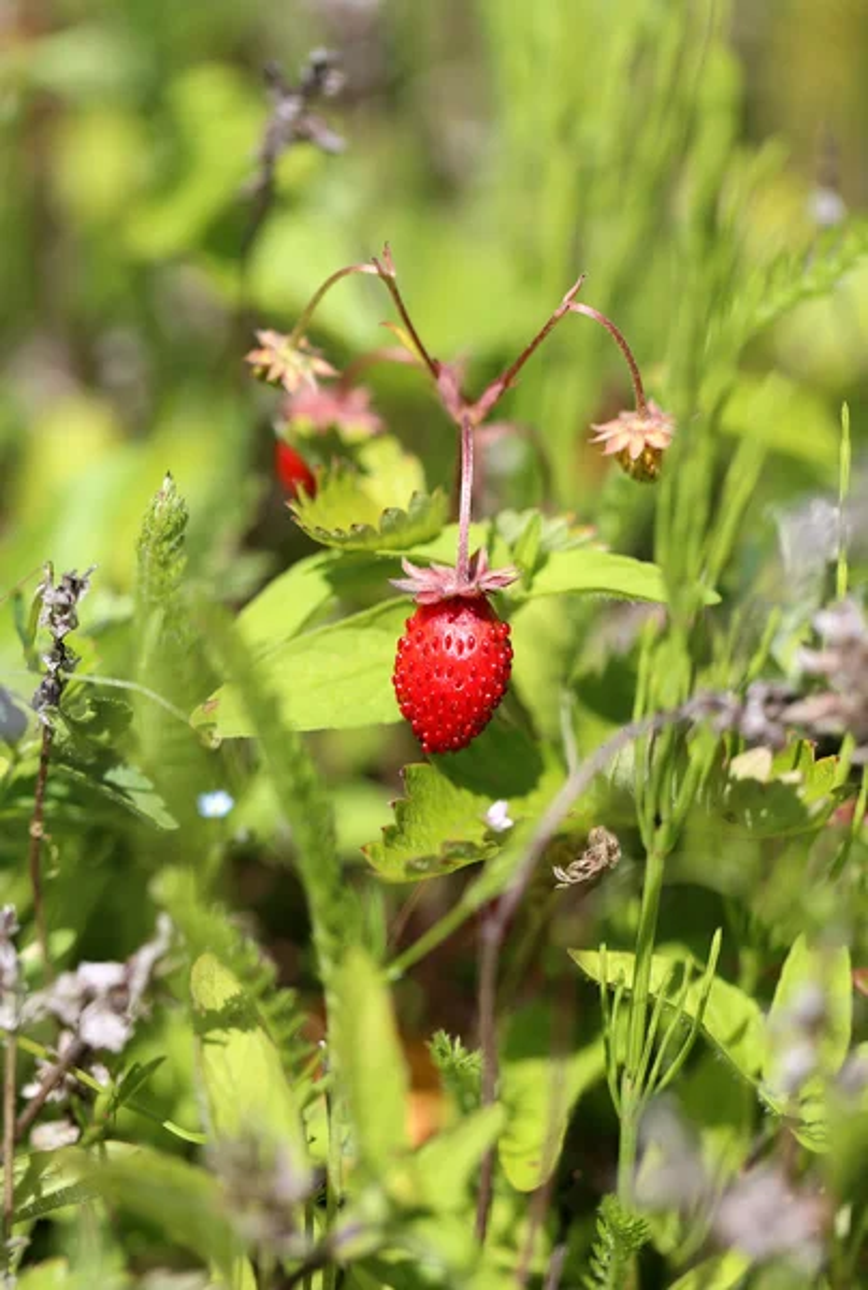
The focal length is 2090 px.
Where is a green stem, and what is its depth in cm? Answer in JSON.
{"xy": [641, 1020], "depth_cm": 16.7}
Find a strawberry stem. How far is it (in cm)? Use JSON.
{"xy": [465, 499], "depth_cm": 18.0}
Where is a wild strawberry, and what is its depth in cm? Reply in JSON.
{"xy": [452, 654], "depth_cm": 17.7}
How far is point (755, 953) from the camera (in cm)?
18.7
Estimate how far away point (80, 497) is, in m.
0.26
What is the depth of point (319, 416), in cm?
21.6
